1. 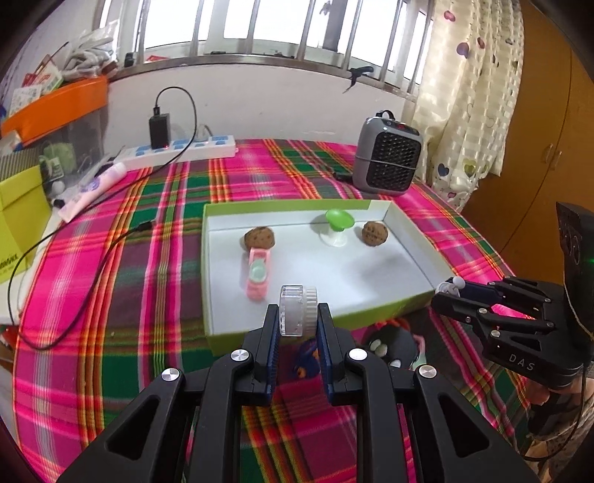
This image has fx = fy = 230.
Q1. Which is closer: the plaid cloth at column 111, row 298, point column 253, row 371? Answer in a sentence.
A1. For the plaid cloth at column 111, row 298 versus point column 253, row 371, closer to the camera is point column 253, row 371.

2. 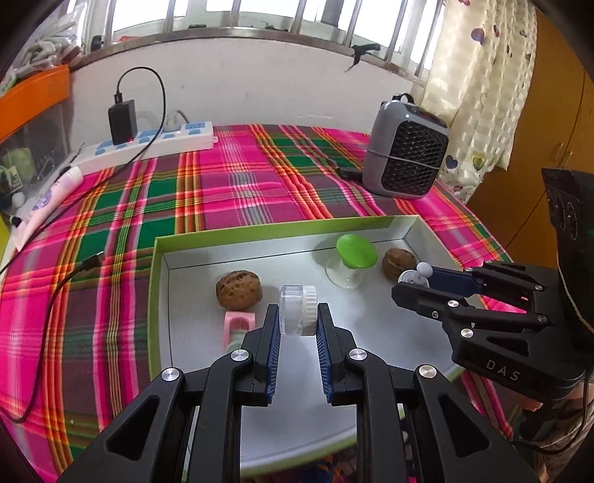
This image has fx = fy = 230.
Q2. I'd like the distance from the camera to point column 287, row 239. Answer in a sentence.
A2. Measured from the camera, point column 287, row 239 is 18 centimetres away.

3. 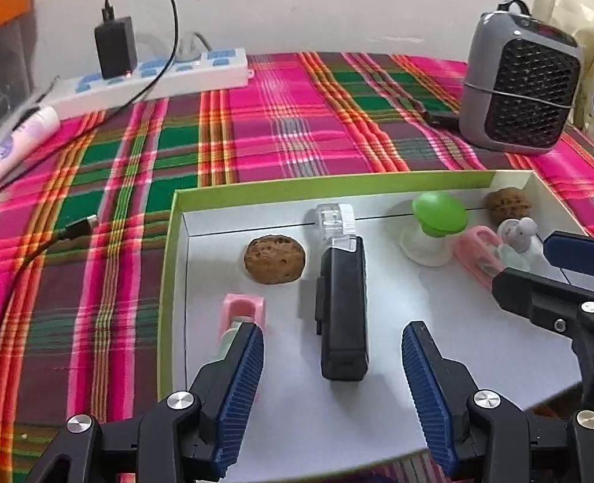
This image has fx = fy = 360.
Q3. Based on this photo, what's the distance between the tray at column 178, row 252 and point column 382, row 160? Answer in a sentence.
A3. The distance of the tray at column 178, row 252 from point column 382, row 160 is about 17 centimetres.

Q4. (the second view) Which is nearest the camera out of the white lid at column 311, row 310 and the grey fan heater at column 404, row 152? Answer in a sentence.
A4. Out of the white lid at column 311, row 310 and the grey fan heater at column 404, row 152, closest to the camera is the white lid.

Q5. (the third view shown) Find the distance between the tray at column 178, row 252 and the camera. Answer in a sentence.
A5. In camera coordinates, the tray at column 178, row 252 has a depth of 18 centimetres.

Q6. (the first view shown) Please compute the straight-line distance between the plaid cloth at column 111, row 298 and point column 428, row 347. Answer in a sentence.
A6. Taking depth into account, the plaid cloth at column 111, row 298 and point column 428, row 347 are 30 centimetres apart.

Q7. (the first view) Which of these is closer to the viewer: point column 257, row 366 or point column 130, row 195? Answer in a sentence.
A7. Of point column 257, row 366 and point column 130, row 195, the shallower in depth is point column 257, row 366.

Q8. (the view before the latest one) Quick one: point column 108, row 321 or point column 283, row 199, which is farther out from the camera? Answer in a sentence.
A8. Seen from the camera, of point column 283, row 199 and point column 108, row 321 the further one is point column 283, row 199.

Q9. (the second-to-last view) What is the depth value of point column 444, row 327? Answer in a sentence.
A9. The z-distance from the camera to point column 444, row 327 is 11 centimetres.

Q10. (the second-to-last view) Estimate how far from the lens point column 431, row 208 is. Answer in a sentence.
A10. Point column 431, row 208 appears at a camera distance of 31 centimetres.

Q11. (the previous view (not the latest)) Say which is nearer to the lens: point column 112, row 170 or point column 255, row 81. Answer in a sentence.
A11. Looking at point column 112, row 170 and point column 255, row 81, what sits nearer the lens is point column 112, row 170.

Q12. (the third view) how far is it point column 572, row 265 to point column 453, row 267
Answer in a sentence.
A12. The distance from point column 572, row 265 to point column 453, row 267 is 7 centimetres.

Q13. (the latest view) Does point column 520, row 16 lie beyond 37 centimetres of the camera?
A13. no

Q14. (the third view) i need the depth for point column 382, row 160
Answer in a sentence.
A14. The distance between the lens and point column 382, row 160 is 27 centimetres.

